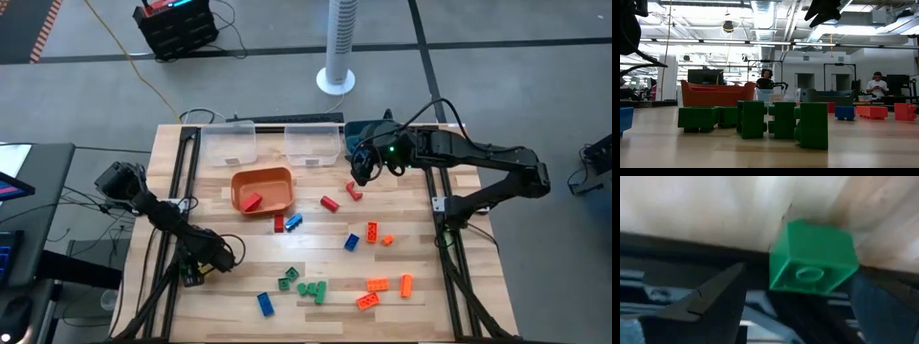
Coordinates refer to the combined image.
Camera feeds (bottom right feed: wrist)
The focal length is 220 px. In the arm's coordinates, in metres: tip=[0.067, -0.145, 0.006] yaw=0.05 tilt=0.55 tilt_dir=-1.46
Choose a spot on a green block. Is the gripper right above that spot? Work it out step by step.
Green block: pixel (812, 257)
Going straight down, the gripper lands at: (794, 273)
Offset right in the picture ≈ 0.004 m
Offset up in the picture ≈ 0.026 m
Picture right, in the arm's axes = (cos(yaw), sin(yaw)) = (cos(0.05), sin(0.05)) = (0.999, 0.050)
Picture up, in the arm's axes = (-sin(yaw), cos(yaw)) = (-0.050, 0.999)
Move = offset right × picture right + offset up × picture up = 0.004 × (0.999, 0.050) + 0.026 × (-0.050, 0.999) = (0.003, 0.026) m
New position = tip + move = (0.067, -0.145) + (0.003, 0.026) = (0.070, -0.119) m
Distance to move = √(0.003² + 0.026²) = 0.026 m
Lined up (within 0.02 m)? 0.026 ≥ 0.02, so no
